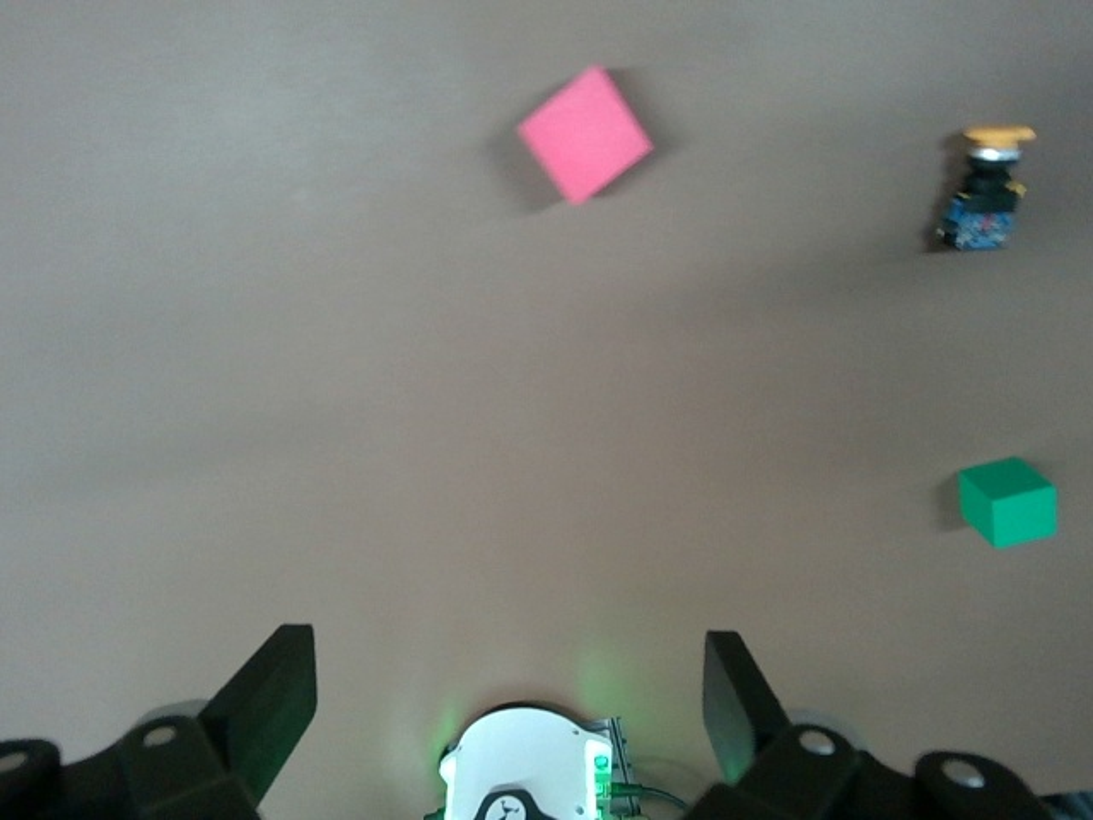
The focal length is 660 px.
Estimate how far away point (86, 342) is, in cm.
52.3
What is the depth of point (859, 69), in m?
0.442
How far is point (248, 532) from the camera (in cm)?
59.9
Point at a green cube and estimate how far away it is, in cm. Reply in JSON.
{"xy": [1008, 499], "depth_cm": 52.4}
